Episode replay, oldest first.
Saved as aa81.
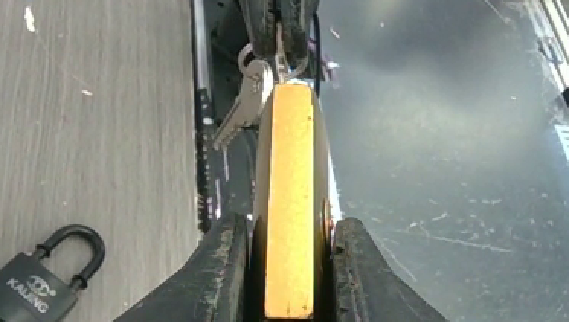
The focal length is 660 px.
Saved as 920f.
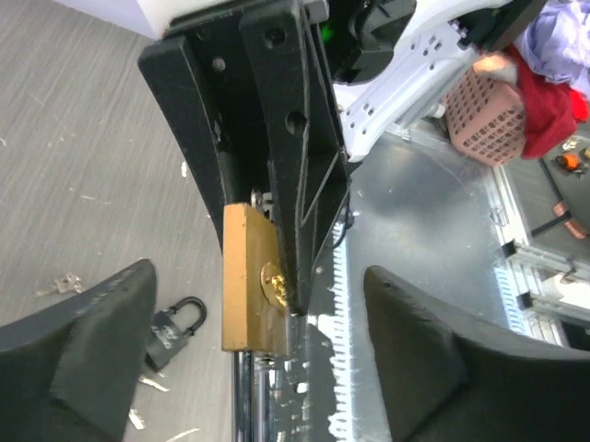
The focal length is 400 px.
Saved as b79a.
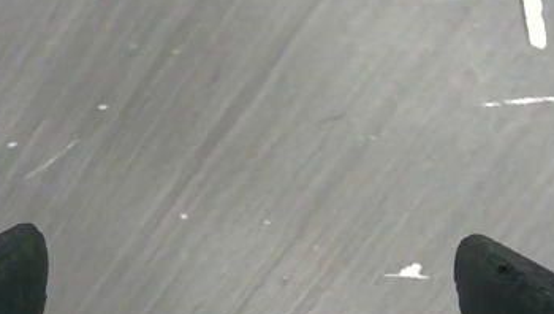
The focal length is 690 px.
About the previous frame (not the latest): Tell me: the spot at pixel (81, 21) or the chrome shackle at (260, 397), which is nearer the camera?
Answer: The chrome shackle at (260, 397).
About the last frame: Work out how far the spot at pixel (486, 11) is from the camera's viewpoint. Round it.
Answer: Roughly 14 inches.
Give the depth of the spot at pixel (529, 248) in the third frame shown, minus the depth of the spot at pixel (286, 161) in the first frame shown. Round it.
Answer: 10 inches.
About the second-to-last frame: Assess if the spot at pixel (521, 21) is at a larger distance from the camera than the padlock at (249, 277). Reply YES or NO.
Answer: YES.
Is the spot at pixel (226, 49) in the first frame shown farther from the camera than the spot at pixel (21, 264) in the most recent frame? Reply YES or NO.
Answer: YES.
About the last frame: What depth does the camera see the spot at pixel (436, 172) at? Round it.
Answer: Roughly 14 inches.
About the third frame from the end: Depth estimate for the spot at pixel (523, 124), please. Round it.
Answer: Roughly 32 inches.
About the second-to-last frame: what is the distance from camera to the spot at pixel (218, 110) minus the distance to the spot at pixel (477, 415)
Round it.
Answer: Roughly 4 inches.
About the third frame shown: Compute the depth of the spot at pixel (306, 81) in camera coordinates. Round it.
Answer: Roughly 14 inches.
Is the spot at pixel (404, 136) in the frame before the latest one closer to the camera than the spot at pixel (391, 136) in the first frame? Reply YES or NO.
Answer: NO.
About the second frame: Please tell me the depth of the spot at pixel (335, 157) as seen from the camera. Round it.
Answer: Roughly 8 inches.
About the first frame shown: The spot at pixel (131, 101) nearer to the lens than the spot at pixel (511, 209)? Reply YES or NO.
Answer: YES.
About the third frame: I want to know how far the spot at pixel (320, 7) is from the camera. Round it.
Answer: Roughly 14 inches.
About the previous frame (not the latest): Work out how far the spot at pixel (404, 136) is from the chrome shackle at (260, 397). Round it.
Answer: Roughly 34 inches.
